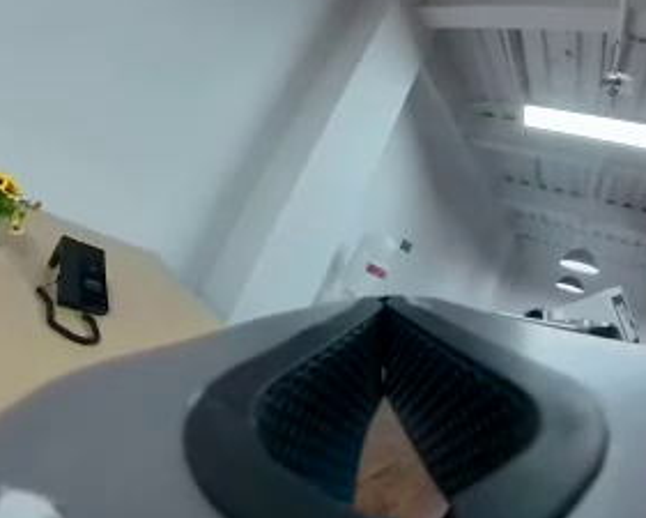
- In this picture, how far from the camera is the telephone at (81, 275)? Use m.
- around 0.71 metres
- Point (587, 123) or point (373, 178), which one's closer?
- point (587, 123)
- Point (116, 171) is how far from the camera? Use m.
- around 1.16 metres
